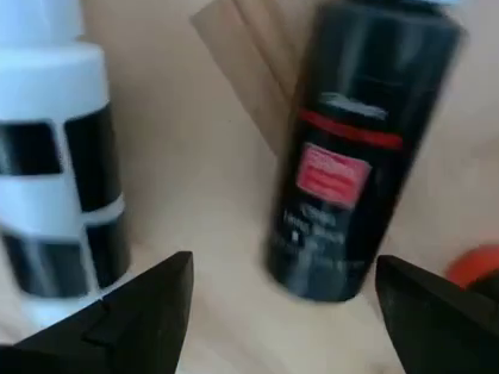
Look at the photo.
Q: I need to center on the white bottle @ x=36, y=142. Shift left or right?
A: Left.
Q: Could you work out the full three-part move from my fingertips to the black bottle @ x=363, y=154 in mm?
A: Right: 15 mm / up: 35 mm / back: 8 mm.
